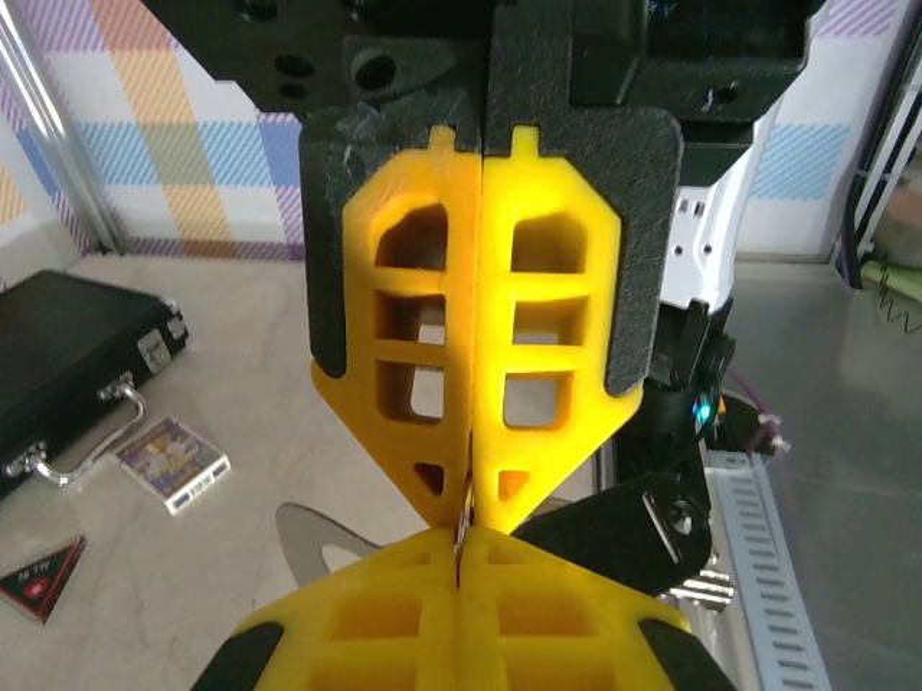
Let's figure out how wide the small patterned card at (167, 459) is.
=> About 0.057 metres
How far is the small patterned card at (167, 459) from me, looking through this camera?
=> About 0.481 metres
